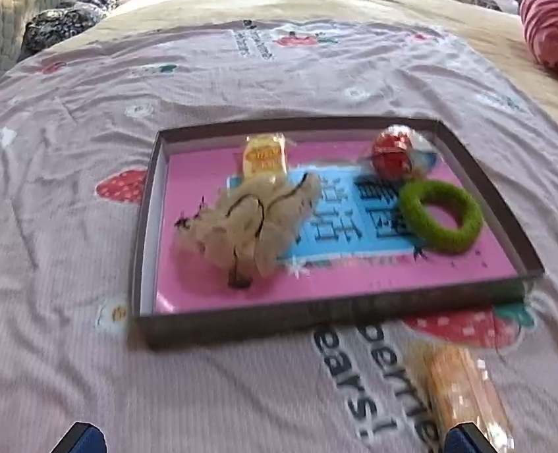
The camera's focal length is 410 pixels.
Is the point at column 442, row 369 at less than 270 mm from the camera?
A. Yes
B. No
A.
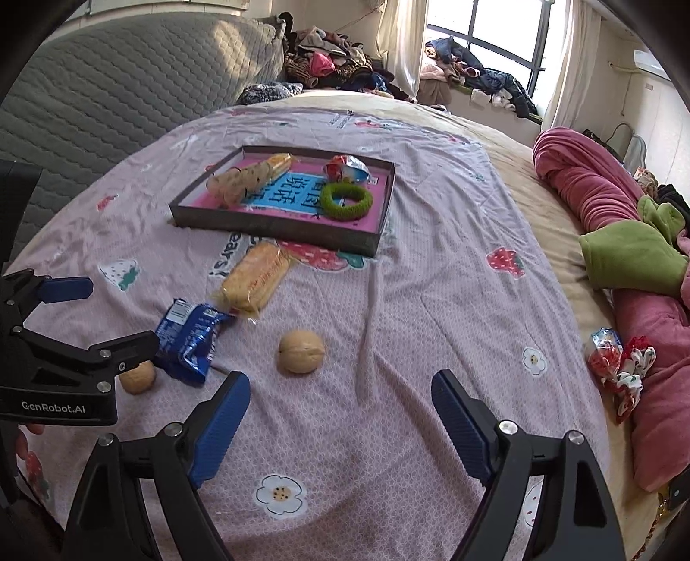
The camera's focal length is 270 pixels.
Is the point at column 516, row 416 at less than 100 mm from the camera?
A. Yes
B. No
B.
